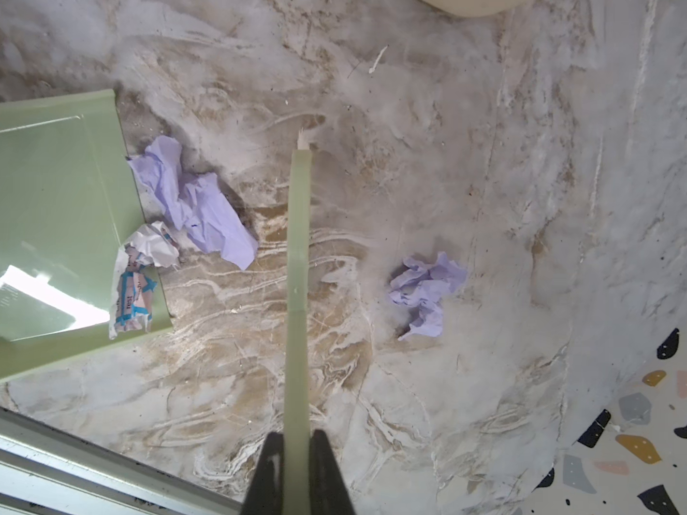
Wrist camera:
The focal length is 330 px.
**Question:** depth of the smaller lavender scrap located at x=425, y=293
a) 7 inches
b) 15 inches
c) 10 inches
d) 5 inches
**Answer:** c

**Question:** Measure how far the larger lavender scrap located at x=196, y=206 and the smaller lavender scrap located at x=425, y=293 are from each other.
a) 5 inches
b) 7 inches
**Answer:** b

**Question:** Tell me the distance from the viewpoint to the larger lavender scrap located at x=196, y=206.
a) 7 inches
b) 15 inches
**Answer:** a

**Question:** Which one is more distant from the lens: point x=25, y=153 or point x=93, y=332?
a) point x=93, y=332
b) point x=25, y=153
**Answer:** a

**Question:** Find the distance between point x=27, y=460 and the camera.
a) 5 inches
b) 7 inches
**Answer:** b

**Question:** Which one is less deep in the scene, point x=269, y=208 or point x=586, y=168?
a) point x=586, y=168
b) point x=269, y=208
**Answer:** b

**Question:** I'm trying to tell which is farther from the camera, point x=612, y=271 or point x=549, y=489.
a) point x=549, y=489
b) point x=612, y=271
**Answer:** a

